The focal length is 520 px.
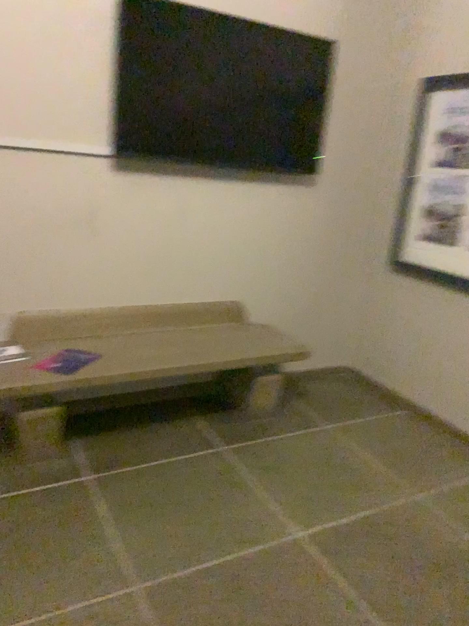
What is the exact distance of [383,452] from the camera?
2.81m

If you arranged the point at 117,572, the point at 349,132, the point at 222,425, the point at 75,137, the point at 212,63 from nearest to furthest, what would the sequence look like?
the point at 117,572 < the point at 75,137 < the point at 212,63 < the point at 222,425 < the point at 349,132

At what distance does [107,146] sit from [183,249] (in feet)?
2.32

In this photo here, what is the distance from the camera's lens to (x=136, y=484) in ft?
7.67

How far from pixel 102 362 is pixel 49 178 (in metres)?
0.93

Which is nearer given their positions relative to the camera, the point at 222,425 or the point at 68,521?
the point at 68,521

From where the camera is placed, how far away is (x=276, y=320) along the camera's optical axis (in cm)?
352

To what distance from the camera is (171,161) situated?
9.10ft

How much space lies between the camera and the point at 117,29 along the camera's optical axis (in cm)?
244

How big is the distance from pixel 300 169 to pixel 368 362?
1.39m

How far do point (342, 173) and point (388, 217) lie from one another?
420 mm

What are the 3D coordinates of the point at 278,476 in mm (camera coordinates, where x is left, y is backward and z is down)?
(-215, -2500, 817)

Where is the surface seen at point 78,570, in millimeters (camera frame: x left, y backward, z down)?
(547, -1836, 927)

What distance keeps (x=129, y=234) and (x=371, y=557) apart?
1920 millimetres

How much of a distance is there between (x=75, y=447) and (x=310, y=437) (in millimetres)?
1246

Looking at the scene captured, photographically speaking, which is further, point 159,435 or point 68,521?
point 159,435

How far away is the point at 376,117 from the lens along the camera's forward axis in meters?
3.38

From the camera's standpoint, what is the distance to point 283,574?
1.91 metres

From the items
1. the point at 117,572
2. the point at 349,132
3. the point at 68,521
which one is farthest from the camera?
the point at 349,132

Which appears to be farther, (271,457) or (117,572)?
(271,457)

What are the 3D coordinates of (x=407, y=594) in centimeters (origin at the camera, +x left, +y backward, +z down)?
(-63, -188, 104)

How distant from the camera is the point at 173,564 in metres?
1.90

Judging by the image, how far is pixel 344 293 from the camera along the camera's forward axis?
3689 millimetres
